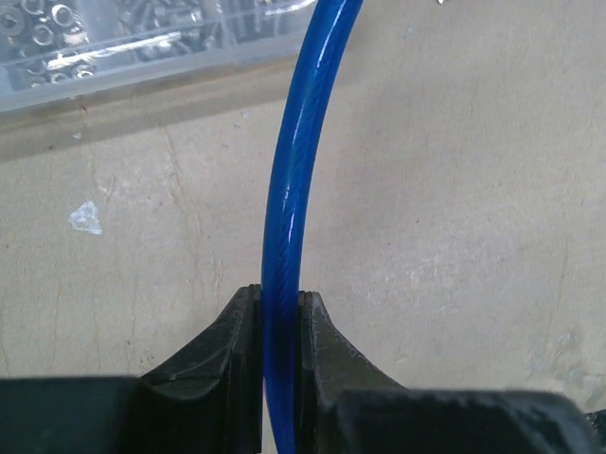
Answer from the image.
For the spot at pixel (317, 28) versus the spot at pixel (76, 356), the deeper object is the spot at pixel (76, 356).
Of the spot at pixel (490, 145) and the spot at pixel (284, 205), the camera is farther from the spot at pixel (490, 145).
The spot at pixel (157, 294) has a depth from the camera of two hundred seventeen millimetres.
Seen from the camera, the spot at pixel (482, 87) lies at a depth of two hundred nine millimetres.
Measured in 3D, the distance from the spot at pixel (76, 356) to the spot at pixel (284, 205) is one hundred seventy-six millimetres.
The distance between the camera and the spot at pixel (498, 175) comes out to two hundred eighteen millimetres.
